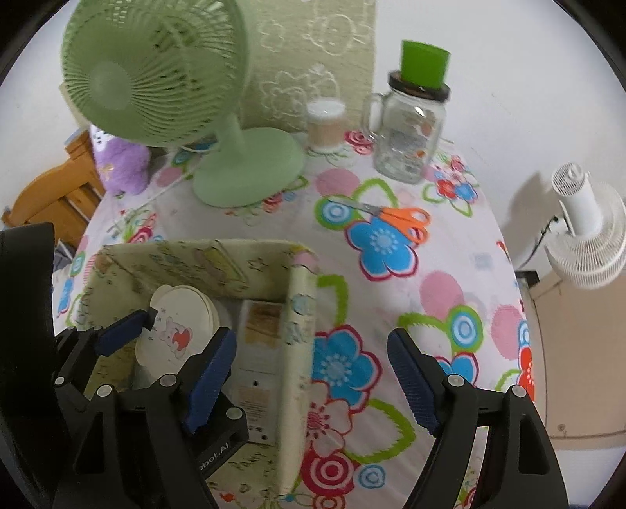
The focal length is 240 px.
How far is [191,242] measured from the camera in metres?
0.154

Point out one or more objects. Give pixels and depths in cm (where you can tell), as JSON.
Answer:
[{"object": "glass jar mug", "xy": [411, 129]}, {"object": "disc", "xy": [176, 333], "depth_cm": 14.6}, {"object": "green fan", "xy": [243, 168], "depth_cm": 30.1}, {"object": "cotton-swab tub", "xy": [325, 125], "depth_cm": 29.1}, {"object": "white fan", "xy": [583, 231]}]

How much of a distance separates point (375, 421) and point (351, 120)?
0.428 meters

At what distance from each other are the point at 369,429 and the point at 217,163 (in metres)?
0.374

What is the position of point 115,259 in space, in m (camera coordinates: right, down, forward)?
(-0.182, -0.008, 0.169)

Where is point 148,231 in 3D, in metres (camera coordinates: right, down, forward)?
(-0.241, -0.055, 0.295)

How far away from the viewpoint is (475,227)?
0.851ft

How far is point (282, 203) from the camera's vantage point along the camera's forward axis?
293 millimetres

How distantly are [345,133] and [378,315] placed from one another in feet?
1.013

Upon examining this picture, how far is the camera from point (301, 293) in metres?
0.133

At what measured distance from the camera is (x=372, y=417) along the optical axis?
0.177 m

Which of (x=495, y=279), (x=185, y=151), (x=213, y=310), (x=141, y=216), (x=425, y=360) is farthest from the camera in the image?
(x=185, y=151)

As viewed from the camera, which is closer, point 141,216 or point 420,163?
point 420,163

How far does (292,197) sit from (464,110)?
0.360 m

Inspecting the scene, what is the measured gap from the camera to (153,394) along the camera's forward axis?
0.061 metres

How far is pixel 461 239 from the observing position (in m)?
0.252

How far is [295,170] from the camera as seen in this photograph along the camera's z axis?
1.020 feet

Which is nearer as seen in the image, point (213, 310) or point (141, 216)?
point (213, 310)
